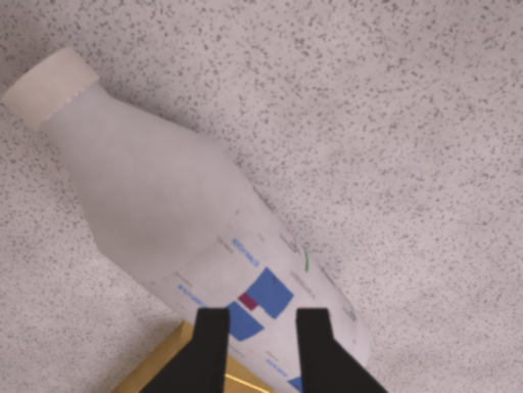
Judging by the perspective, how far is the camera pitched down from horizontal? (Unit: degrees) 56
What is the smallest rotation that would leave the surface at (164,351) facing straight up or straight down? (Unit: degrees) 90
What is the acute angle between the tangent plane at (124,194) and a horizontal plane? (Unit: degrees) 31
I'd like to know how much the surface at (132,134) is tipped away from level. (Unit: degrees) 62
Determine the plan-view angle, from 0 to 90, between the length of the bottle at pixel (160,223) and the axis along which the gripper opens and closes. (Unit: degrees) 55
